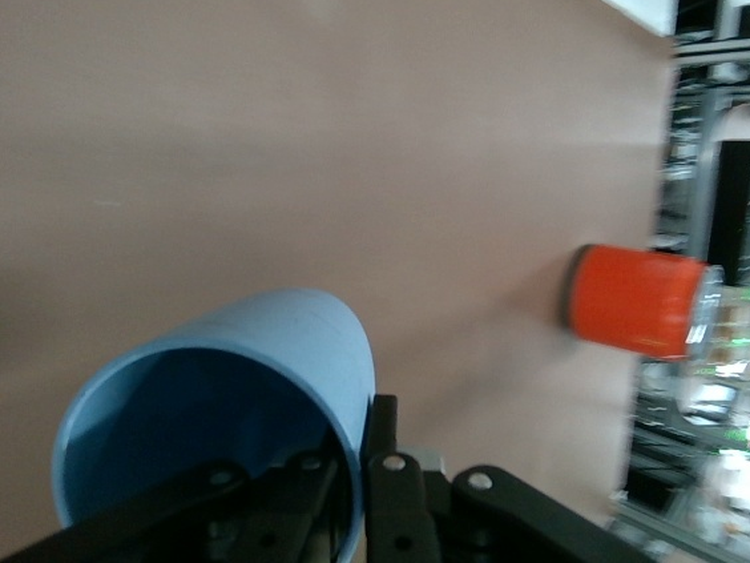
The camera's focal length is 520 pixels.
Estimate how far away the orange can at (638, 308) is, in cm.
87.0
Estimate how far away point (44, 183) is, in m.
0.302
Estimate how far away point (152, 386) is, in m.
0.160
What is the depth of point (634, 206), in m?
1.144
